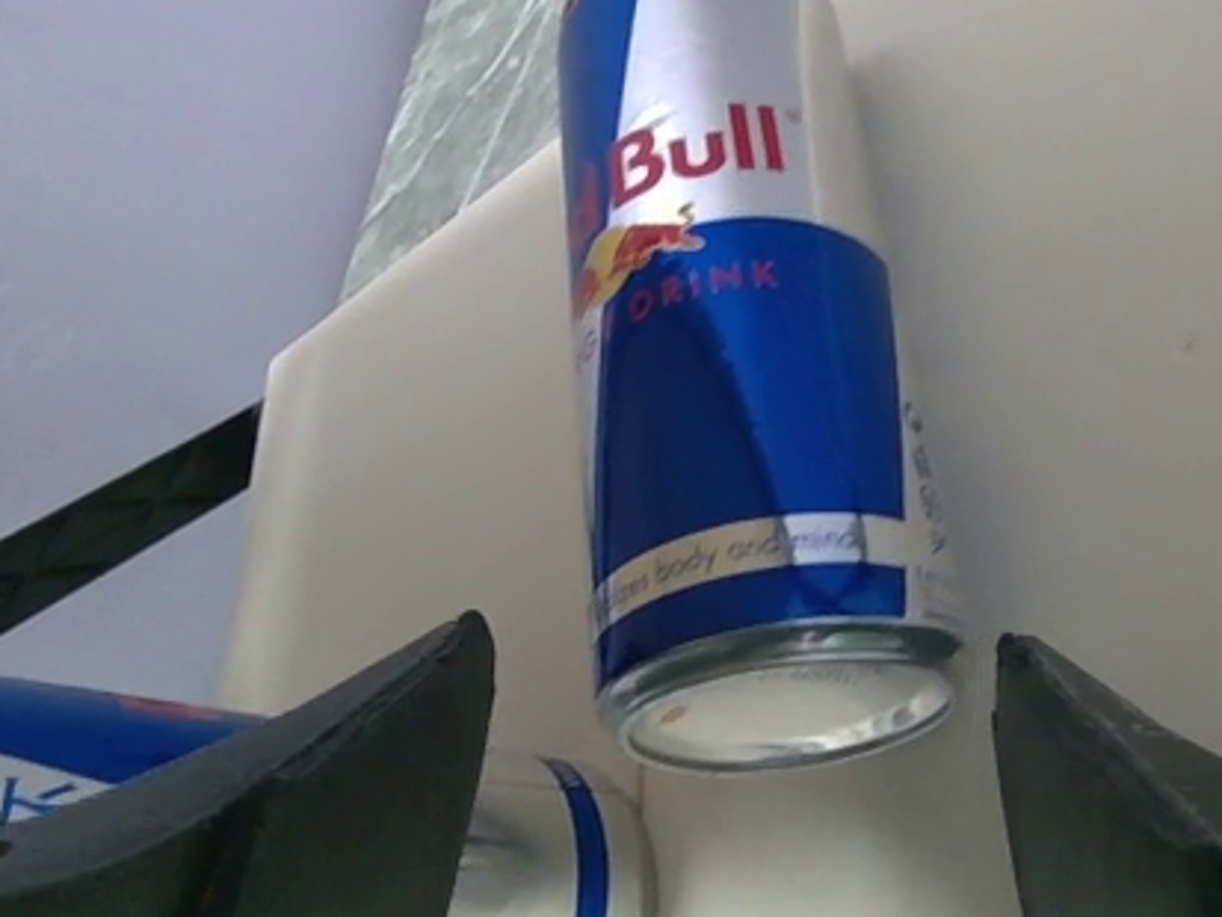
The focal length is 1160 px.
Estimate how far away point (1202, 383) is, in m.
0.154
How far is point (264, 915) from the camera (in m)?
0.087
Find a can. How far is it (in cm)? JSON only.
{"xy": [773, 566], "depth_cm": 14.0}
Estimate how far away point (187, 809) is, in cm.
8.5
